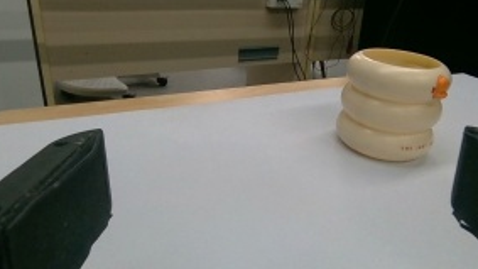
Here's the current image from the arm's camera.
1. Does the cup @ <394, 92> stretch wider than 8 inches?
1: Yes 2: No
2
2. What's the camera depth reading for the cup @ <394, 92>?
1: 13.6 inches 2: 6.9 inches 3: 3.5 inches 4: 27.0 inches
1
